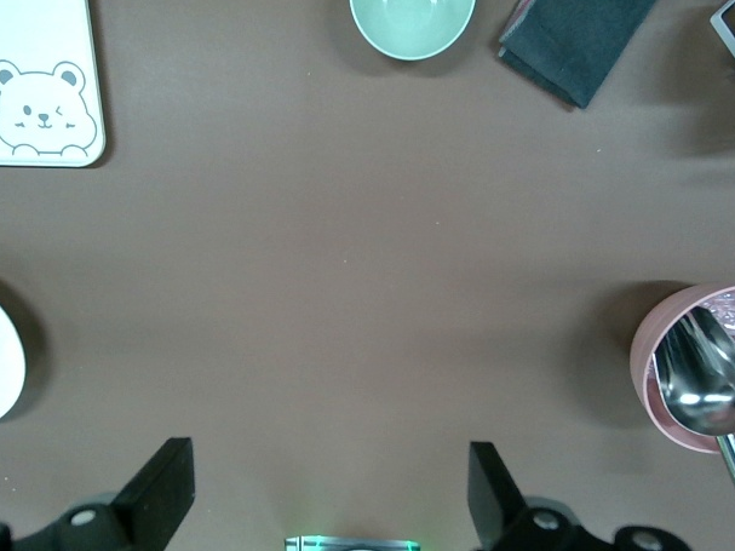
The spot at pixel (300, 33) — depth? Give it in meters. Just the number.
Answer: 0.502
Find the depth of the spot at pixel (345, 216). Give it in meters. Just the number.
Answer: 0.550
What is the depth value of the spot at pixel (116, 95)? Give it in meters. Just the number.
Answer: 0.520
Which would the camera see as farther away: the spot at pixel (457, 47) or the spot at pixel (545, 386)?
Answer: spot at pixel (545, 386)
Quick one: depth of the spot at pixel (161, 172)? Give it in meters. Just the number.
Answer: 0.541
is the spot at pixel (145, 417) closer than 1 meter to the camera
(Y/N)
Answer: Y.
